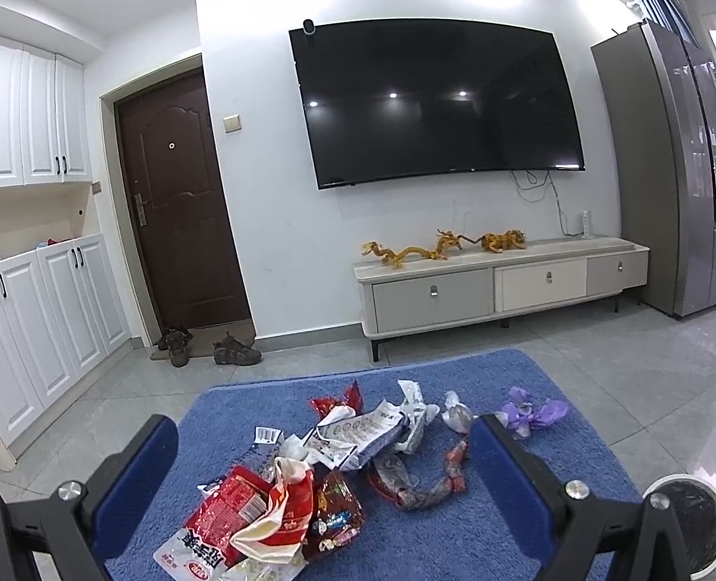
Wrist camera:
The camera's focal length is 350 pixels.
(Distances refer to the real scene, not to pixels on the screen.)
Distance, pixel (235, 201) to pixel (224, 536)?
1.68 m.
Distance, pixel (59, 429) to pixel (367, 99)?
2.35 m.
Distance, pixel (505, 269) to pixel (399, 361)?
0.67 m.
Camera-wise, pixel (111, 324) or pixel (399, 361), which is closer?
Pixel (399, 361).
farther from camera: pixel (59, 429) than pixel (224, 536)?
Yes.
